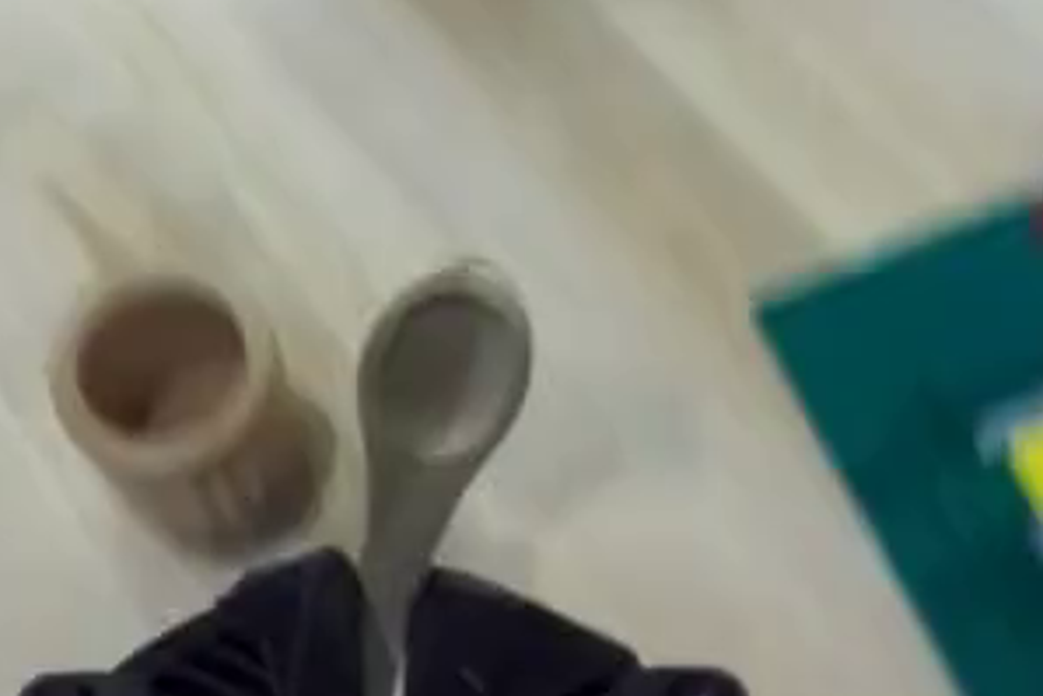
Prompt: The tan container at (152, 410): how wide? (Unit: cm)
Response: 5.4

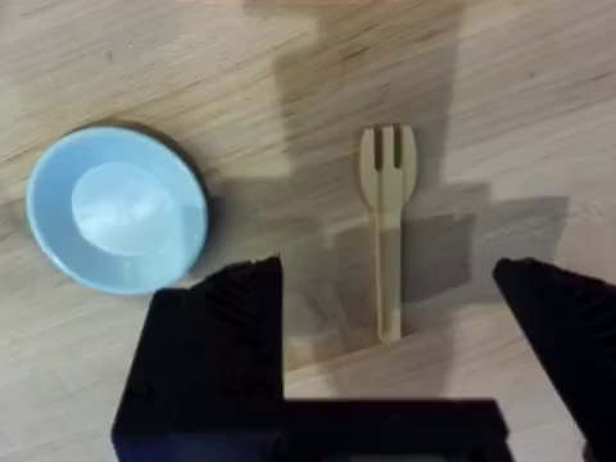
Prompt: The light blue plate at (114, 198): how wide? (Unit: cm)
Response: 7.9

